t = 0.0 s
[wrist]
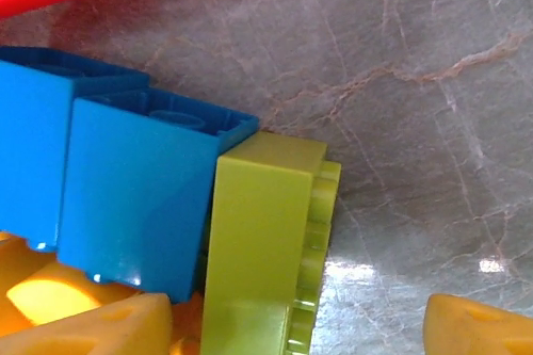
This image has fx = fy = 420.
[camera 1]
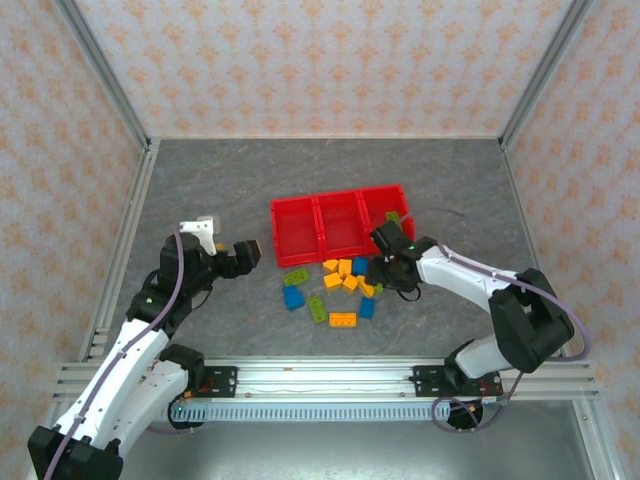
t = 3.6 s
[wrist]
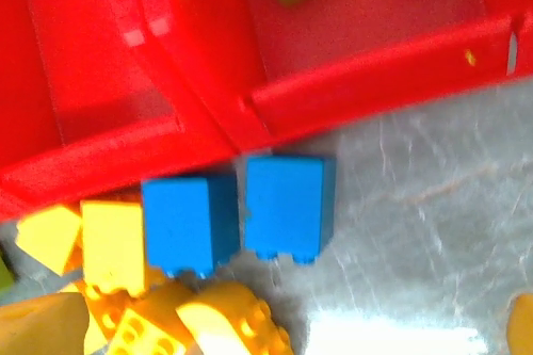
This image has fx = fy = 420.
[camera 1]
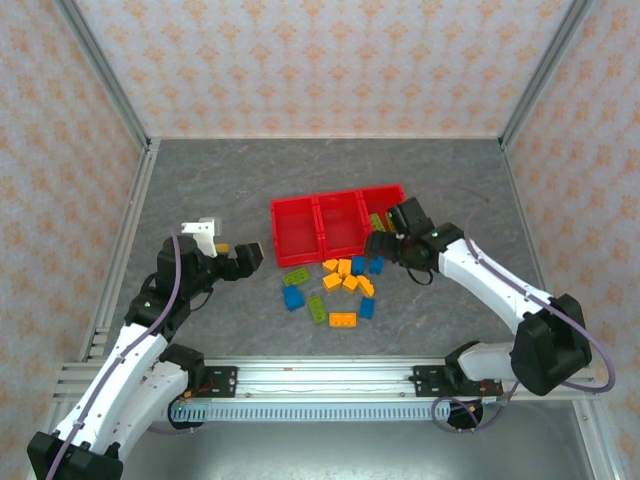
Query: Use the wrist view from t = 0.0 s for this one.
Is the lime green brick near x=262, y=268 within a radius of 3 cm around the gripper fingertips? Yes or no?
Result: yes
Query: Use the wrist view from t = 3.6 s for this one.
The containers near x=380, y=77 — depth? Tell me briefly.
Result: It's roughly 14.3 cm from the lens.
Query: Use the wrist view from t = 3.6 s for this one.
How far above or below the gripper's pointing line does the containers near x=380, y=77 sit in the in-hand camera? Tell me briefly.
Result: I'd say 3.5 cm up.
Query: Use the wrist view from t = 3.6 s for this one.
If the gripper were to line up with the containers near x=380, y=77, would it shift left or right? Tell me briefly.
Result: Right.
